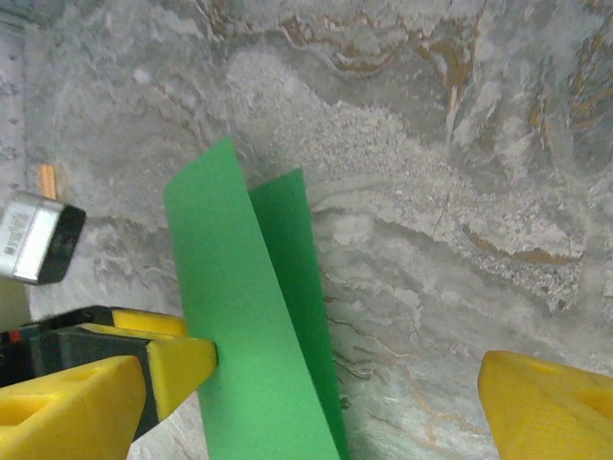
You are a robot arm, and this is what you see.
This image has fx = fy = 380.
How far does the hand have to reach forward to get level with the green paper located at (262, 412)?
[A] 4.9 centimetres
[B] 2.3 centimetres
A
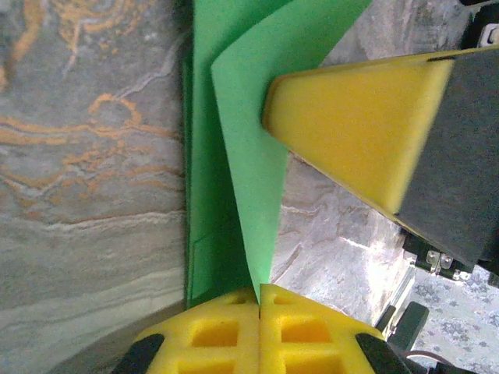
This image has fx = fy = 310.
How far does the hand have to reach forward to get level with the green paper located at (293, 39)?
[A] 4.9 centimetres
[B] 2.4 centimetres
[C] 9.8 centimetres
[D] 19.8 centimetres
B
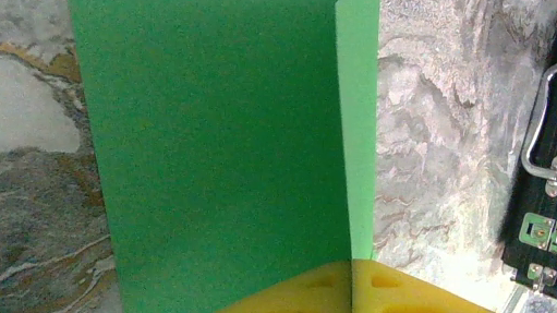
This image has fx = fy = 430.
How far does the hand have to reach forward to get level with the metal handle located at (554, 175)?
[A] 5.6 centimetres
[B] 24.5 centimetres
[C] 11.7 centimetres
B
